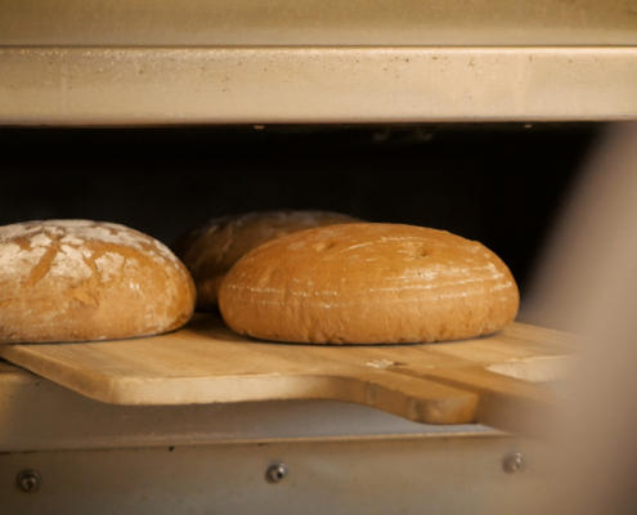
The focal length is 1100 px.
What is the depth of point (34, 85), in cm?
95.3
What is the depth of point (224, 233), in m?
1.18
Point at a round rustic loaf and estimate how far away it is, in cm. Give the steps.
Location: (368, 286)
Edges: (221, 289), (515, 286)
Span in the image = sqrt((515 - 221)**2 + (289 - 286)**2) = 294 px
Actual span ~ 25.5 cm
Depth = focal length * actual span / span in the image = 1100 * 25.5 / 294 = 95.4 cm
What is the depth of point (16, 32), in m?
0.97
